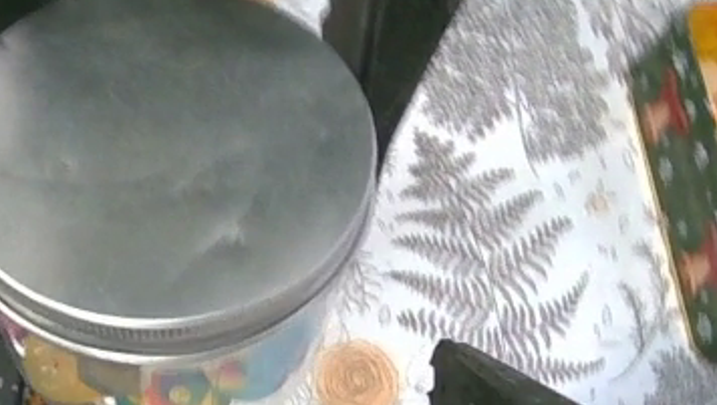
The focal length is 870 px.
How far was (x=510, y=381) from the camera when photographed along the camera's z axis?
0.413ft

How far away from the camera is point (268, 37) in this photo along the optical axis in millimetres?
175

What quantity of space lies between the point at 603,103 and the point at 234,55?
0.360m

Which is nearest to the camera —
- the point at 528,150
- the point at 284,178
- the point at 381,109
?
the point at 284,178

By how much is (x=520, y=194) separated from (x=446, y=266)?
0.058m

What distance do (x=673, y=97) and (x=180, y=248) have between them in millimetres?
370

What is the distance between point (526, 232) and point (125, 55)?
0.320 m

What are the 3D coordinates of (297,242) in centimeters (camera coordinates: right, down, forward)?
(-1.1, 0.7, 15.4)

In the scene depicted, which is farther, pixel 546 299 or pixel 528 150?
pixel 528 150

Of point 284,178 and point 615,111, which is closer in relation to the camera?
point 284,178

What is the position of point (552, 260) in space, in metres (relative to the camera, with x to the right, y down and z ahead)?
(0.093, 0.030, 0.456)

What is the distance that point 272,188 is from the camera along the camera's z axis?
0.158 meters

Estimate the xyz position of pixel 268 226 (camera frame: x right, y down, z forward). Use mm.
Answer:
(-16, 4, 154)

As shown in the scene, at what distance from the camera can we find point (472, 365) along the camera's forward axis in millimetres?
134

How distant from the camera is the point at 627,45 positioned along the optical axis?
51.7cm

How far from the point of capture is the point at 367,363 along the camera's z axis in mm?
413

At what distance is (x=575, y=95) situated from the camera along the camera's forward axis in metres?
0.497

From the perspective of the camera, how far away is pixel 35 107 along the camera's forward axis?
15.8 centimetres

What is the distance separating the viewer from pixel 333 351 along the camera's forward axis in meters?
0.411

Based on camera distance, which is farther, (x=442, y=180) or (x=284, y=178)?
(x=442, y=180)

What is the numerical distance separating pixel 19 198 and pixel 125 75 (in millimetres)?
33

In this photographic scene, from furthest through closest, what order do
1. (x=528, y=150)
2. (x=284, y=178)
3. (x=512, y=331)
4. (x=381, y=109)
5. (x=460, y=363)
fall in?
1. (x=528, y=150)
2. (x=512, y=331)
3. (x=381, y=109)
4. (x=284, y=178)
5. (x=460, y=363)

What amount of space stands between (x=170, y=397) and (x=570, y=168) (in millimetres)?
350
